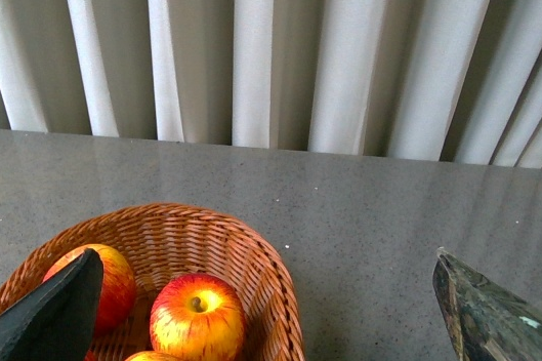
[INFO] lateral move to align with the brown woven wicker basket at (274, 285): Right 1.2 in
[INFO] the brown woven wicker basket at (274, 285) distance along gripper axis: 6.4 in
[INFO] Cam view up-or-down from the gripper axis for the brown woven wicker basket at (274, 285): Down
